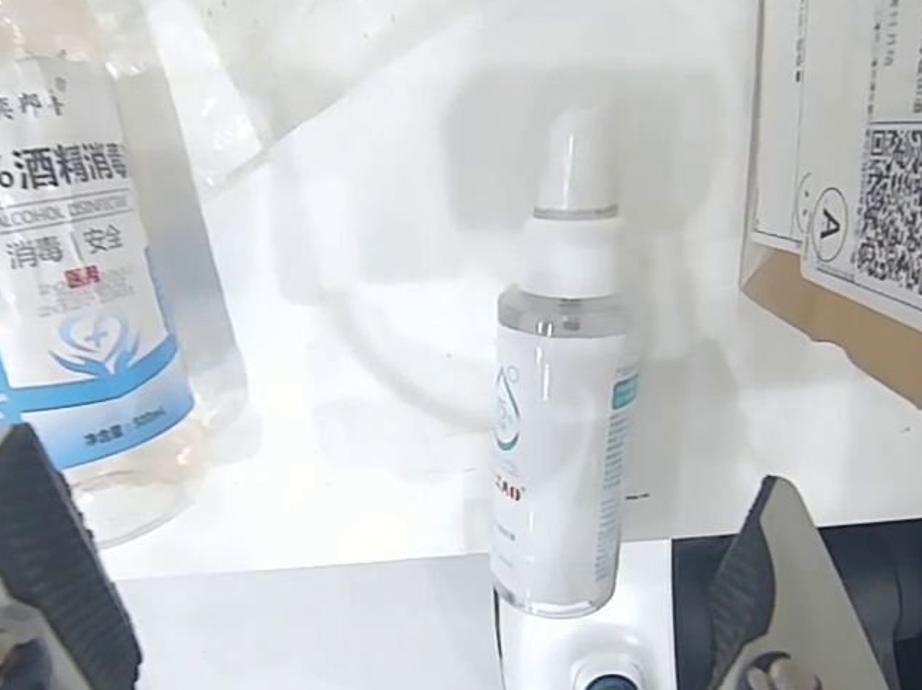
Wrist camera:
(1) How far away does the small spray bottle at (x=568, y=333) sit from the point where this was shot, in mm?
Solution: 172
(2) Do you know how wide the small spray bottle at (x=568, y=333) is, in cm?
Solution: 3.6
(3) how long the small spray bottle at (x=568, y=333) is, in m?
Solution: 0.138
